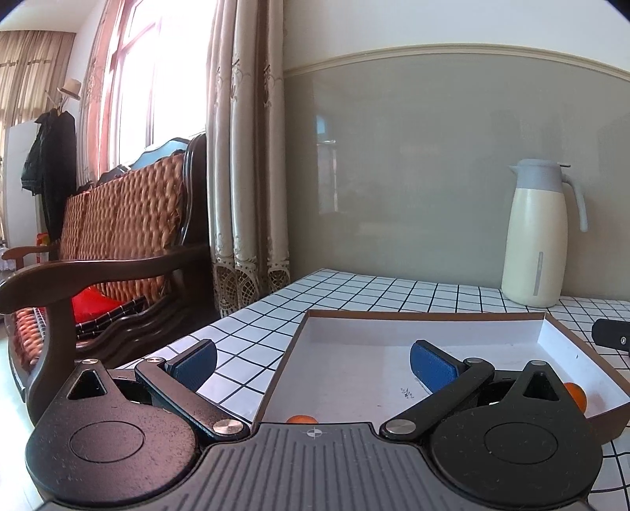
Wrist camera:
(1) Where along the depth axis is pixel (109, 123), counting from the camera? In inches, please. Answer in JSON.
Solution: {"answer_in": 55.2}
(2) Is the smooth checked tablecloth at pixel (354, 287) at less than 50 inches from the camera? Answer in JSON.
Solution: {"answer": true}
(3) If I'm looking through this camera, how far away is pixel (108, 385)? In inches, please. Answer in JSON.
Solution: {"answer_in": 2.6}
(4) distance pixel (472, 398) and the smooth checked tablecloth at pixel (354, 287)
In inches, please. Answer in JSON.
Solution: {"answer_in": 20.8}
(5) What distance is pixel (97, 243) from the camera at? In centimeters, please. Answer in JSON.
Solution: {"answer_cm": 107.1}
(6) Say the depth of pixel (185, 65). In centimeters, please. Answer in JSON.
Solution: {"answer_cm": 100.8}
